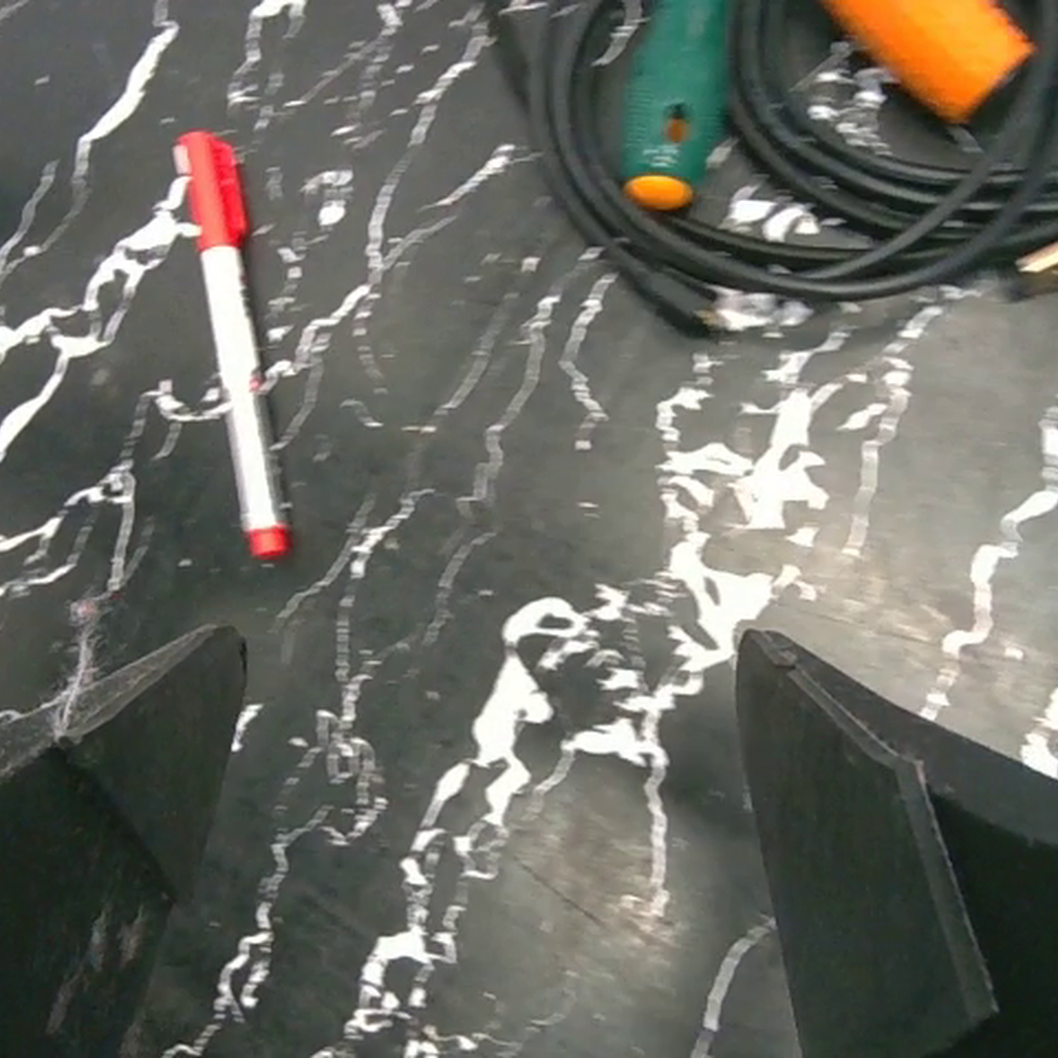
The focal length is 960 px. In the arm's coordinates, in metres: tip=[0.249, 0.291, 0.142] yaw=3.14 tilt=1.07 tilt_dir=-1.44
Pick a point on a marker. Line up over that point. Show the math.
Marker: at (236, 364)
Going straight down, the gripper lands at: (608, 677)
Gap right in the image ≈ -0.111 m
Gap up in the image ≈ 0.098 m
Image right, in the arm's axes = (cos(yaw), sin(yaw)) = (cos(3.14), sin(3.14)) = (-1.000, 0.002)
Image up, in the arm's axes = (-sin(yaw), cos(yaw)) = (-0.002, -1.000)
Move = gap right × image right + gap up × image up = -0.111 × (-1.000, 0.002) + 0.098 × (-0.002, -1.000) = (0.111, -0.098) m
Target = tip + move = (0.249, 0.291) + (0.111, -0.098) = (0.360, 0.193) m
Distance to move = √(0.111² + (-0.098)²) = 0.148 m
Lined up to begin with (within 0.02 m)? 0.148 ≥ 0.02, so no
